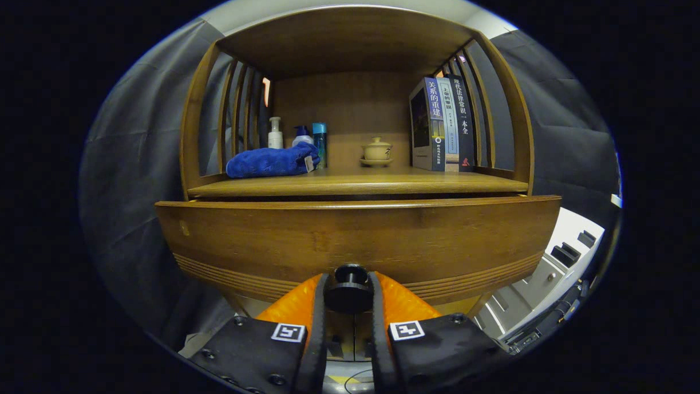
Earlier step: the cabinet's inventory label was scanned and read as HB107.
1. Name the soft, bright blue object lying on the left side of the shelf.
It looks like a folded or rolled blue cloth, such as a towel.
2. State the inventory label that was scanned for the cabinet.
The cabinet's inventory label was HB107.
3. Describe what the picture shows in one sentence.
A fisheye view shows a black and orange gripper facing a wooden cabinet whose open shelf holds a blue cloth, some bottles, a lidded cup on a saucer and a few upright books.
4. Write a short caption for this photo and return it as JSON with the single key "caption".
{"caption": "A gripper in front of a wooden cabinet holding books, bottles and a lidded cup"}
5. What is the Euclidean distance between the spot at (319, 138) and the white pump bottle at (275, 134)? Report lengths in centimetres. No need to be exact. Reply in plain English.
The direct distance between the spot at (319, 138) and the white pump bottle at (275, 134) works out to 17 centimeters.
